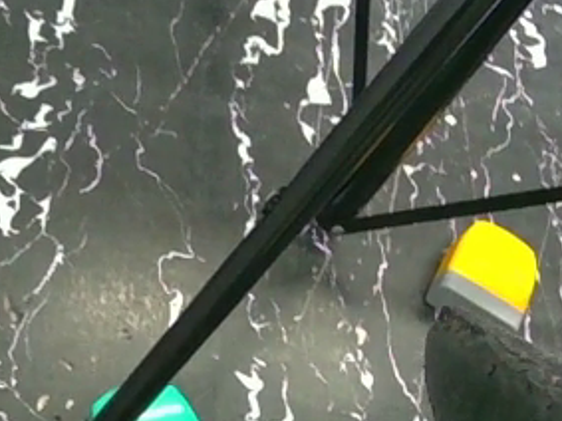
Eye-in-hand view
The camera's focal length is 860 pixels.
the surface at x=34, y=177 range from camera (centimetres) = 40
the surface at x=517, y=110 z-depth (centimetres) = 53
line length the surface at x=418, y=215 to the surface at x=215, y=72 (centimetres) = 15
